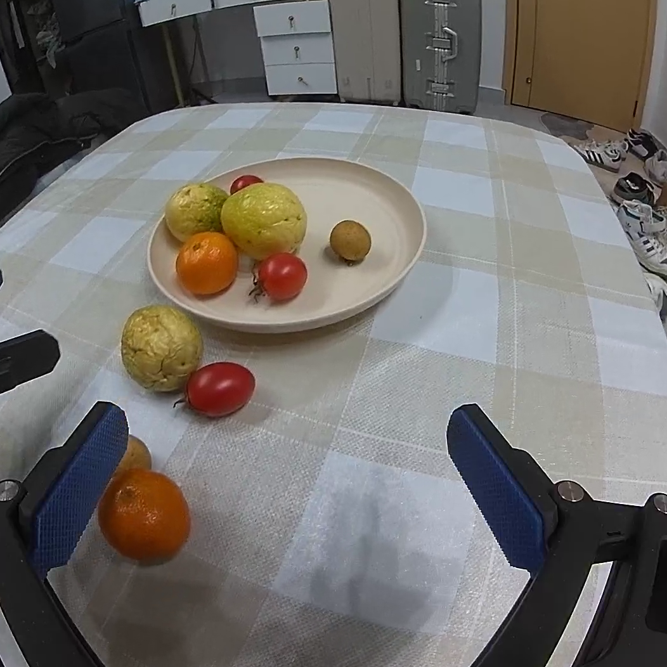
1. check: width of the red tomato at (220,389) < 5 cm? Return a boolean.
true
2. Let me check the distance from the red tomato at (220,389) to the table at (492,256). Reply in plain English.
The red tomato at (220,389) and the table at (492,256) are 21.3 cm apart.
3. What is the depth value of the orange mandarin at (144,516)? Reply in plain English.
The orange mandarin at (144,516) lies at roughly 13.1 cm from the camera.
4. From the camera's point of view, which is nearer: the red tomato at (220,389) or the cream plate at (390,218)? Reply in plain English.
Measured from the camera, the closer of the red tomato at (220,389) and the cream plate at (390,218) is the red tomato.
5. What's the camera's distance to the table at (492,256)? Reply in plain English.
From the viewpoint of this photo, the table at (492,256) is 26.0 cm away.
